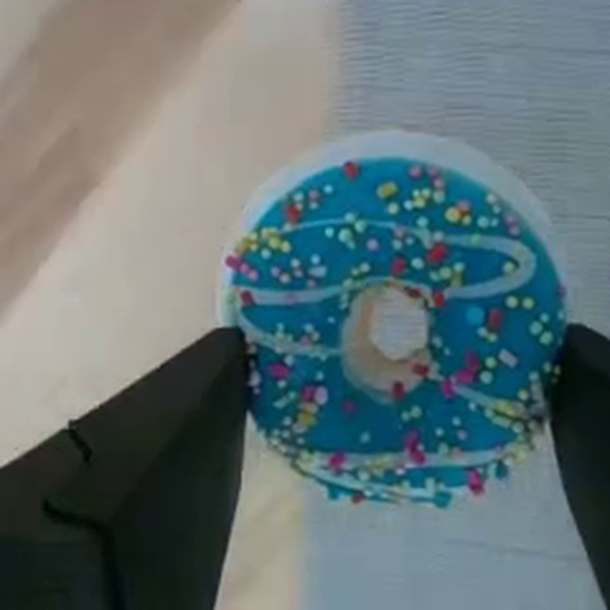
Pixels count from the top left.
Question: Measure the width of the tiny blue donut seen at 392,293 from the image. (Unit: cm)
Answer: 4.2cm

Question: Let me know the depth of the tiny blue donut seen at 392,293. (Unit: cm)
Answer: 10.1cm

